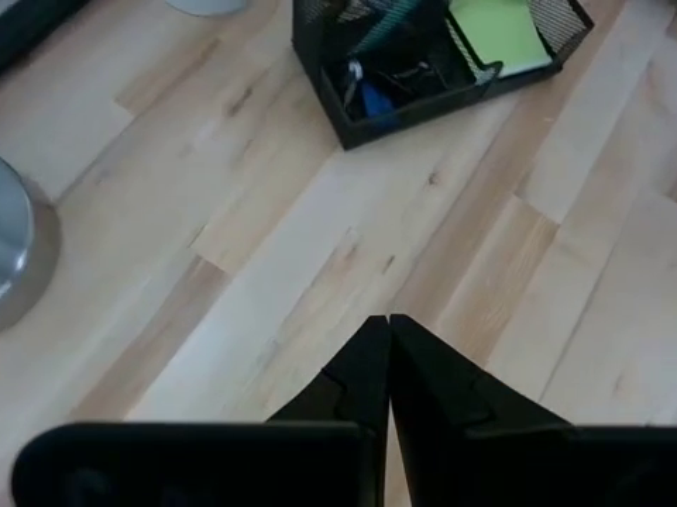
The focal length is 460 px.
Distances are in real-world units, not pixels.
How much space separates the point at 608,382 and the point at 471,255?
13.4 cm

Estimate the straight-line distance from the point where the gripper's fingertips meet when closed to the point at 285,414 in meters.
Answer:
0.051

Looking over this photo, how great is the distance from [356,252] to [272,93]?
14.3 cm

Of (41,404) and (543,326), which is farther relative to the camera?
(543,326)

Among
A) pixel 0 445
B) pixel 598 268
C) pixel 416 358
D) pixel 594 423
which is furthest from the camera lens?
pixel 598 268

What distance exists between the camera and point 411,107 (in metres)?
0.332

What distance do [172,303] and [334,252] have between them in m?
0.115

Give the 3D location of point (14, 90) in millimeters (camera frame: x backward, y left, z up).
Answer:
(-336, 236, 119)

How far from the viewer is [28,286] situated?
28.3cm

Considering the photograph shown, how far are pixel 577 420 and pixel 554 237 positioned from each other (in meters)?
0.135

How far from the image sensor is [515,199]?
35.6 centimetres

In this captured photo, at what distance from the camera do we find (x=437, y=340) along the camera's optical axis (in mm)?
89

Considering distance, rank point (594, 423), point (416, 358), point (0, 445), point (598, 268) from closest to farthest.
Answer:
1. point (416, 358)
2. point (0, 445)
3. point (594, 423)
4. point (598, 268)

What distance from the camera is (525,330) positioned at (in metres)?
0.326

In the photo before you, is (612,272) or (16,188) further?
(612,272)

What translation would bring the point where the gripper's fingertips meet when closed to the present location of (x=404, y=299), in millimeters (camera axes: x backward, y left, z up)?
(-214, -34, -12)

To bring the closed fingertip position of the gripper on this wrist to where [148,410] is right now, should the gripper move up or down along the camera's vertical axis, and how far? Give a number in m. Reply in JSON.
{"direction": "down", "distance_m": 0.078}

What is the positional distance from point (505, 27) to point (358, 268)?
0.787 feet

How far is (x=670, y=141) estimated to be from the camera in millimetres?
391

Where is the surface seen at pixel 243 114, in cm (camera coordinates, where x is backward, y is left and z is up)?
(-35.1, 7.2, 10.6)

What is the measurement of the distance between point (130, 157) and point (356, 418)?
1.064ft

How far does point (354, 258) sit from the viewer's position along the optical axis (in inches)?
12.89

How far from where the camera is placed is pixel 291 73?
0.366 meters

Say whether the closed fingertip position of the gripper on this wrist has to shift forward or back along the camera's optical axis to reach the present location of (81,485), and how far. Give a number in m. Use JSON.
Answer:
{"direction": "back", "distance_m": 0.073}

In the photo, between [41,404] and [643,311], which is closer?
[41,404]

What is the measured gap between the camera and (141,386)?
288 mm

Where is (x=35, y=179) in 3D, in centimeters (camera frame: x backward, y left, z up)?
(-31.9, 21.0, 5.1)
